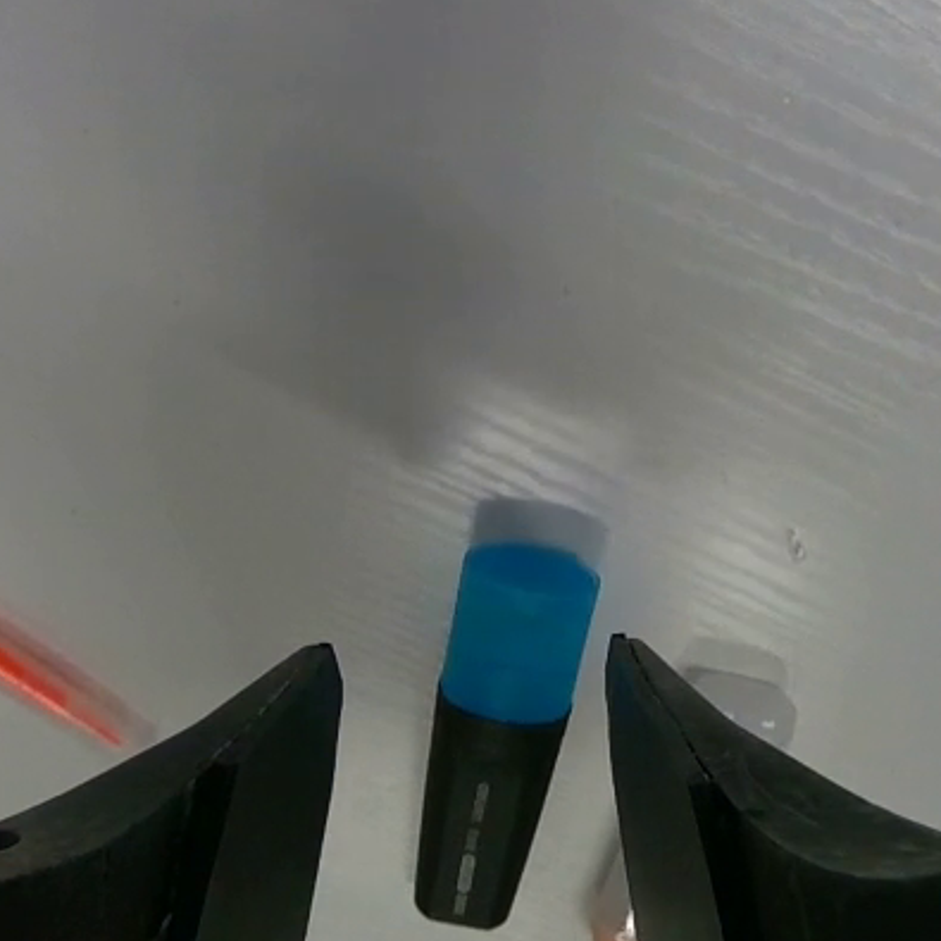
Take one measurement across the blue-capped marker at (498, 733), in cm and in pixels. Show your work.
Physical size: about 2.5 cm
Endpoints: (434, 721), (558, 746)
Size in pixels = sqrt((558 - 434)^2 + (746 - 721)^2) = 126 px
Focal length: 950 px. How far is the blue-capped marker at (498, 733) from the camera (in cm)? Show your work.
Depth = focal length * physical size / size in pixels = 950 * 2.5 / 126 = 18.8 cm
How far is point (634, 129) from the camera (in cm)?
14.2
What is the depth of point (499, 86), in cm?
14.1
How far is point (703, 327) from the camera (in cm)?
15.7
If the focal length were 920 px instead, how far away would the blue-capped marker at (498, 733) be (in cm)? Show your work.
Depth = focal length * physical size / size in pixels = 920 * 2.5 / 126 = 18.3 cm
